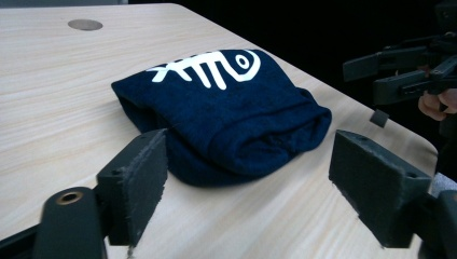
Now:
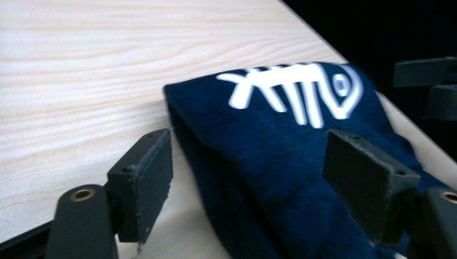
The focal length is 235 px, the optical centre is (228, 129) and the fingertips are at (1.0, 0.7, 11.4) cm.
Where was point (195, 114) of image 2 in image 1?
[132, 92]
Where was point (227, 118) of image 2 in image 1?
[152, 88]
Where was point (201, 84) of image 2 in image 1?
[135, 76]
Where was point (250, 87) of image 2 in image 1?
[167, 71]
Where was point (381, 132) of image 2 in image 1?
[282, 87]
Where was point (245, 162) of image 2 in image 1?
[170, 112]
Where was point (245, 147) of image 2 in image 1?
[168, 103]
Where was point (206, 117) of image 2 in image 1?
[139, 91]
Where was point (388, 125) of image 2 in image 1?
[289, 82]
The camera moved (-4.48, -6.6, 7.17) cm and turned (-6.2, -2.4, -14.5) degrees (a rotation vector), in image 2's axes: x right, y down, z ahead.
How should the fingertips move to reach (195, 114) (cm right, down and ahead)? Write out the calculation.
Same point in image 1: (132, 92)
Lens distortion: small
Corrected for the turn = (132, 92) rotated by (6.2, 2.4, 14.5) degrees = (156, 44)
Disparity in y = 44 - 114 = -70 px
Pixels from centre = 44 - 129 = -85 px
Depth = (focal length · move down - pixels from centre · move ahead) / disparity = (235 · (-6.6) - (-85) · 7.17) / (-70) = (-1551 - (-609.45)) / (-70) = -941.55 / (-70) = 13.5 cm
Right of the camera = (x - centre x) · depth / focal length = (195 - 228) · 13.5 / 235 = -1.9 cm
Down from the camera = (y - centre y) · depth / focal length = (114 - 129) · 13.5 / 235 = -0.9 cm
Offset = (right, down, depth) - fingertips = (-1.9, -0.9, 13.5) - (1.0, 0.7, 11.4) = (-2.9, -1.6, 2.1) cm
If I closed now, would that point be between the fingertips? no
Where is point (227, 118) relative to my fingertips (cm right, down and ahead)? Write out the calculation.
Same point in image 1: (152, 88)
Lens distortion: small
Corrected for the turn = (152, 88) rotated by (6.2, 2.4, 14.5) degrees = (177, 45)
Disparity in y = 45 - 118 = -73 px
Pixels from centre = 45 - 129 = -84 px
Depth = (focal length · move down - pixels from centre · move ahead) / disparity = (235 · (-6.6) - (-84) · 7.17) / (-73) = (-1551 - (-602.28)) / (-73) = -948.72 / (-73) = 13.0 cm
Right of the camera = (x - centre x) · depth / focal length = (227 - 228) · 13.0 / 235 = -0.1 cm
Down from the camera = (y - centre y) · depth / focal length = (118 - 129) · 13.0 / 235 = -0.6 cm
Offset = (right, down, depth) - fingertips = (-0.1, -0.6, 13.0) - (1.0, 0.7, 11.4) = (-1.1, -1.3, 1.6) cm
If I closed now, would that point be between the fingertips? no
